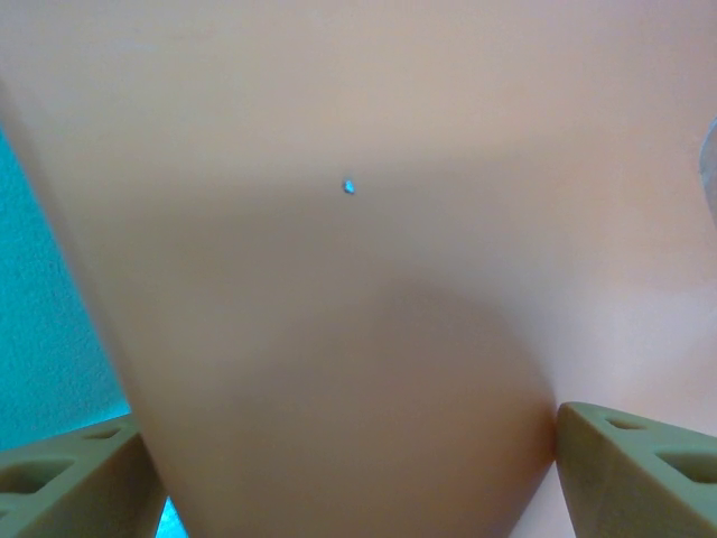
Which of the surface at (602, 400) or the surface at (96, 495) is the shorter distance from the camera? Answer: surface at (96, 495)
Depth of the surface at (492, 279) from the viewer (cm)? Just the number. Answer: 8.9
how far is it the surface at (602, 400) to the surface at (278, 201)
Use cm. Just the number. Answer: 8.8
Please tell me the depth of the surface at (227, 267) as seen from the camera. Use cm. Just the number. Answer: 7.0
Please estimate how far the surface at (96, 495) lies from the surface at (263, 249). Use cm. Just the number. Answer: 4.8
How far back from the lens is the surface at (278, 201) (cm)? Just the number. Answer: 7.3
